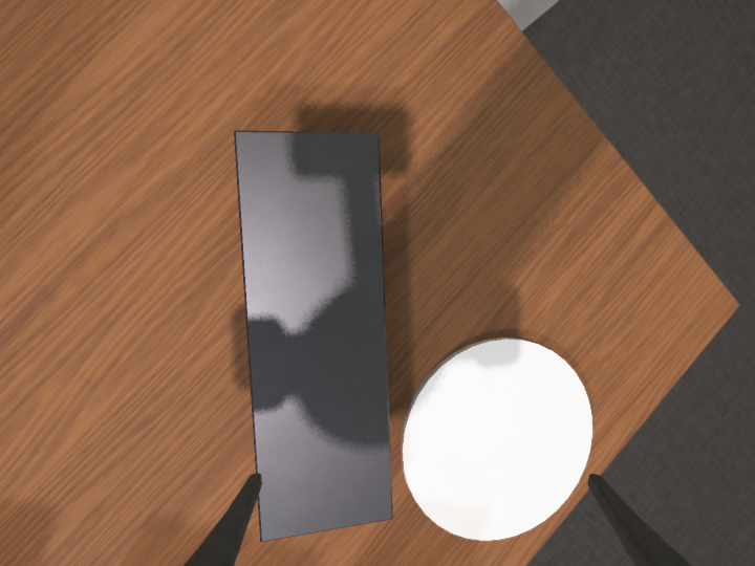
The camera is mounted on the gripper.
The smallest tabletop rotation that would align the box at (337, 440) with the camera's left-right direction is 88 degrees.
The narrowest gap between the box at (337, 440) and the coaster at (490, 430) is 1cm.
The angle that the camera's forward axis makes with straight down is 14 degrees.
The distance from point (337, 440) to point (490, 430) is 8cm.
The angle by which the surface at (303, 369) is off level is 0 degrees.
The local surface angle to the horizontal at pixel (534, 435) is 0 degrees.
